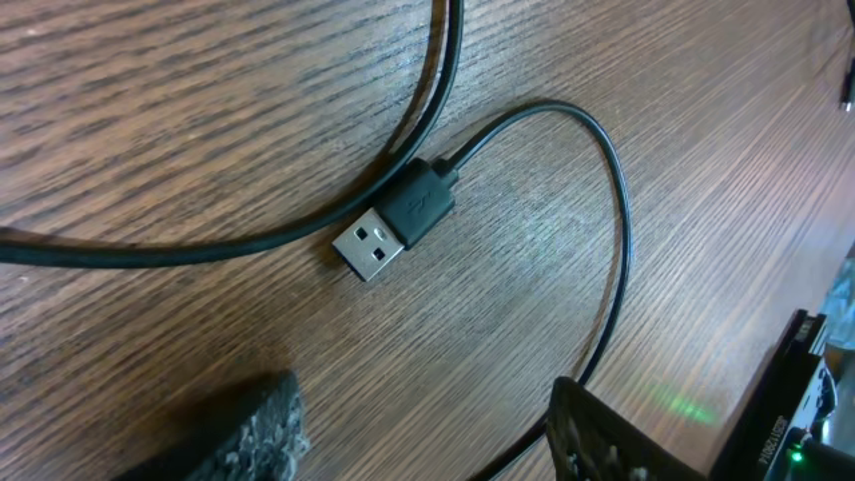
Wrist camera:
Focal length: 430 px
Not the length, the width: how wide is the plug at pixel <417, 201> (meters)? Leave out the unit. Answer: 0.013
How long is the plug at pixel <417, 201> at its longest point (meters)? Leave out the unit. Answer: 0.030
